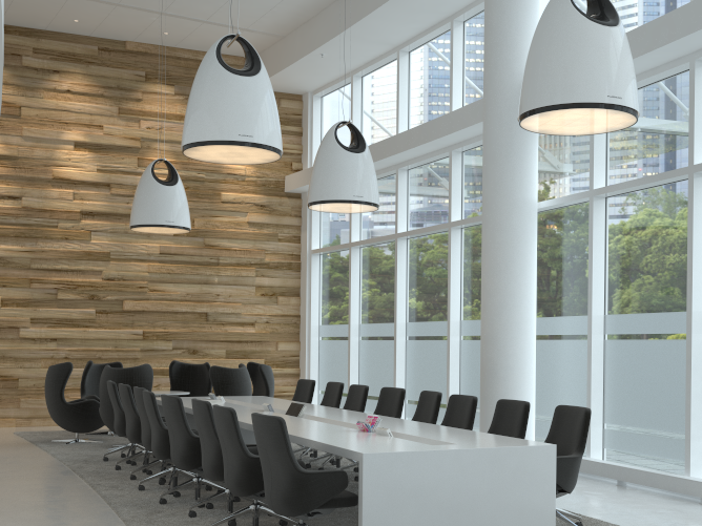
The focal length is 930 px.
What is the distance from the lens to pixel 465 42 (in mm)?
13565

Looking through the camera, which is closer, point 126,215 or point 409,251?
point 409,251

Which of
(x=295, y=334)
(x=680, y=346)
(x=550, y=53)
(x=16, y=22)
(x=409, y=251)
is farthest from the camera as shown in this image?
(x=295, y=334)

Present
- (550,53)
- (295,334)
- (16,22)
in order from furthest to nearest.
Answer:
(295,334), (16,22), (550,53)

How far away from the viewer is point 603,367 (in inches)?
406

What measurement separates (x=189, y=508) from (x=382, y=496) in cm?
226

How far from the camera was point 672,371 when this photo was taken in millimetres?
9267

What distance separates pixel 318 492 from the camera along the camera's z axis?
19.2ft

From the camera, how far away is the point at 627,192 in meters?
10.1

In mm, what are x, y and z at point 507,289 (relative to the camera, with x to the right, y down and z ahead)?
(1818, 306, 10805)

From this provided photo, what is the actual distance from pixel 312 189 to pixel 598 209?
333cm

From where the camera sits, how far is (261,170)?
17.6 metres

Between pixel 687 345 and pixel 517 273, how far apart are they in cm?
246

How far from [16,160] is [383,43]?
21.1 ft

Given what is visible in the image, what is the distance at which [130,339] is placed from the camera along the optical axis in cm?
1645

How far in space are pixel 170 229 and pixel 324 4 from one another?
4.29 m

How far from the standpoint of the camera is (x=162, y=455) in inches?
345

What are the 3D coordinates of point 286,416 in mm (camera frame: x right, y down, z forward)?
(-619, 1468, 8858)

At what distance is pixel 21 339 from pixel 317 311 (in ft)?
17.0

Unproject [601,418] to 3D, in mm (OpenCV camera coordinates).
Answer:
(2815, 1741, 10252)

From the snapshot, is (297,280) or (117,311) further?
(297,280)

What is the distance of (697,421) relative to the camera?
28.7 feet

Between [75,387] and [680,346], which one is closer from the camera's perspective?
[680,346]
